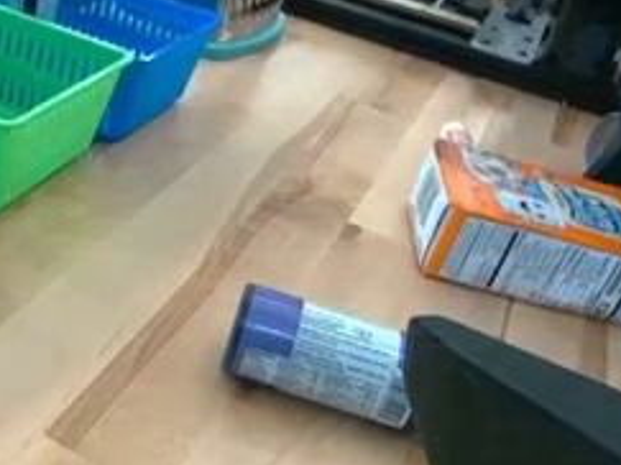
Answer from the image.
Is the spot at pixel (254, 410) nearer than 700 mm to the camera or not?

yep

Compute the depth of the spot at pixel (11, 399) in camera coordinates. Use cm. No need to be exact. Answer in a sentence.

The distance between the lens and the spot at pixel (11, 399) is 33 cm.

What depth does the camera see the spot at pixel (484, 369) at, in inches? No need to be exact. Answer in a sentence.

The estimated depth of the spot at pixel (484, 369) from the camera is 4 in.

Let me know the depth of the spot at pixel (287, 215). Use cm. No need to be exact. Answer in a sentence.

The estimated depth of the spot at pixel (287, 215) from the camera is 49 cm.

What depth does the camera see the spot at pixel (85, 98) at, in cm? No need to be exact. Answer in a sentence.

The z-distance from the camera to the spot at pixel (85, 98) is 43 cm.

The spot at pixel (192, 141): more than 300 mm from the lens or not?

yep

